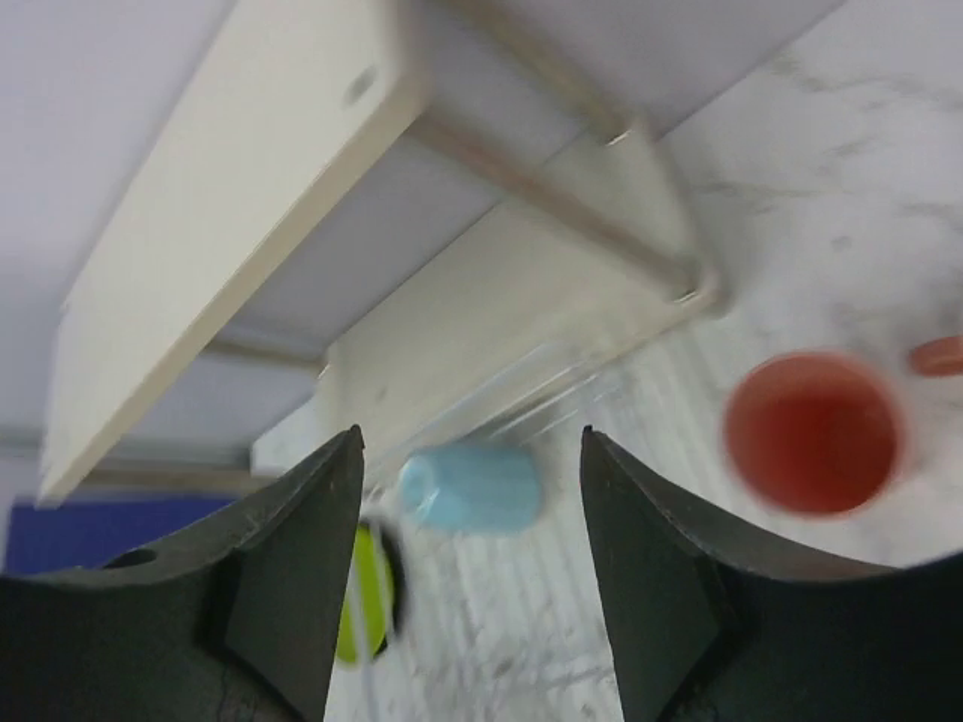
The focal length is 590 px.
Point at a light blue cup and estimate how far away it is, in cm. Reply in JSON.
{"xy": [459, 488], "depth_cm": 50.5}
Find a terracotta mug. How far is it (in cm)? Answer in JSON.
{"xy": [814, 429], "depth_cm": 39.9}
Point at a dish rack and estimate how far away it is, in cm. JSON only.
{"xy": [500, 640], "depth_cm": 55.8}
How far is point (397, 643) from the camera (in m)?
0.653
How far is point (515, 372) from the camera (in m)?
0.513
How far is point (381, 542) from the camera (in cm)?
69.7
